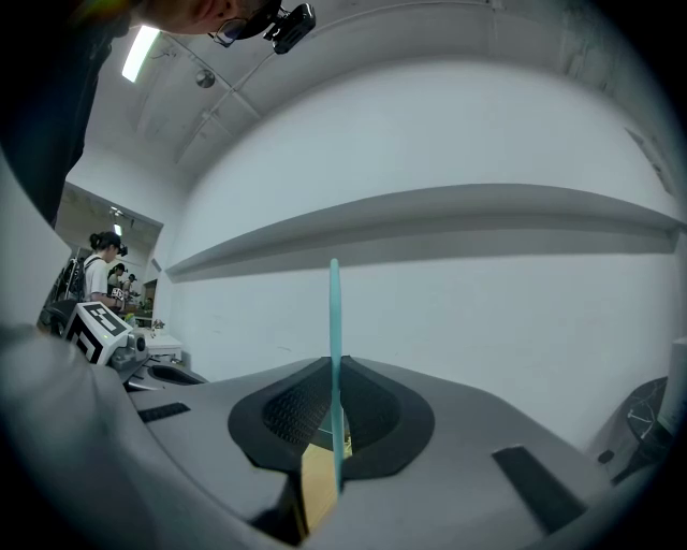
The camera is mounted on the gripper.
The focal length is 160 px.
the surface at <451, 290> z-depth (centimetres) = 44
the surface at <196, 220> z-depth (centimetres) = 107
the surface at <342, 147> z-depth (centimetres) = 54
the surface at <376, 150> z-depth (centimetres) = 48
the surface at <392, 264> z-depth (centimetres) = 54
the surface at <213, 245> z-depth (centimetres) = 79
